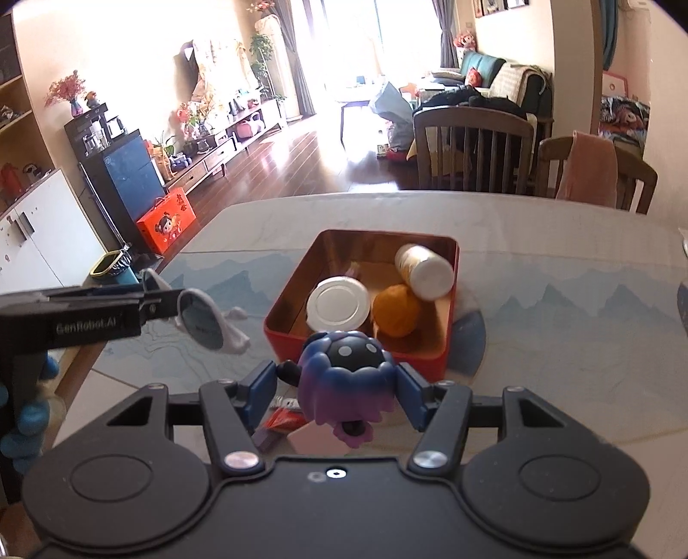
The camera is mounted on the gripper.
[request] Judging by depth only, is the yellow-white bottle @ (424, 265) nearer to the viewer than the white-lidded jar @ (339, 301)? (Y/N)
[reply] Y
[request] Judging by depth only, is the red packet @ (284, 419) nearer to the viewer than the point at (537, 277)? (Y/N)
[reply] Y
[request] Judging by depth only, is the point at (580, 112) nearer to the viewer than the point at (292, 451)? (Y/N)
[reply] N
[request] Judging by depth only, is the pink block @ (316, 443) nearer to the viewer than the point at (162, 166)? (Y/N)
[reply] Y
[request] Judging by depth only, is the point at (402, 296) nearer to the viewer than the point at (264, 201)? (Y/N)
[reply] Y
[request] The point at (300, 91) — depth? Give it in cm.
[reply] 403cm
